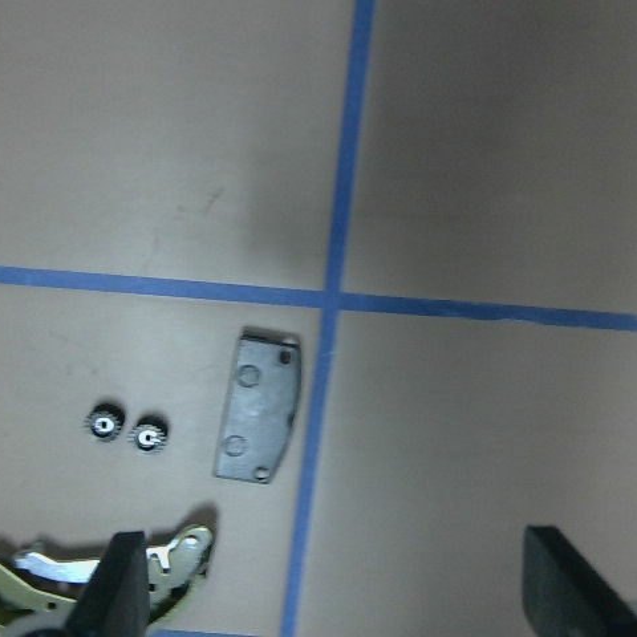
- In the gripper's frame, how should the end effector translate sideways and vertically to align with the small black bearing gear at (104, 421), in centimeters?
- It's 12.0 cm left and 2.5 cm down in the gripper's frame.
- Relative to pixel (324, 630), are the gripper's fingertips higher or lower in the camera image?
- In the camera image, the gripper's fingertips appear higher than pixel (324, 630).
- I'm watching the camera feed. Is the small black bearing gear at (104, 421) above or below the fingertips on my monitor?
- The small black bearing gear at (104, 421) appears above the fingertips in the image.
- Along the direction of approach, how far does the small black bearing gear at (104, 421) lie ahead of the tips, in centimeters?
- Roughly 20.3 cm ahead of the tips.
